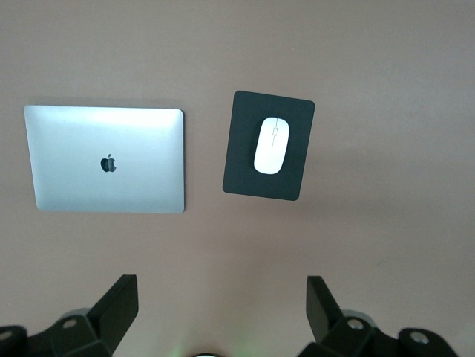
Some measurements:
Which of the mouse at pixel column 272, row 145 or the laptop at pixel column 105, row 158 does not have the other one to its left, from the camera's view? The laptop.
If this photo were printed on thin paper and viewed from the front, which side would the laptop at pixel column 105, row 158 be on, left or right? Left.
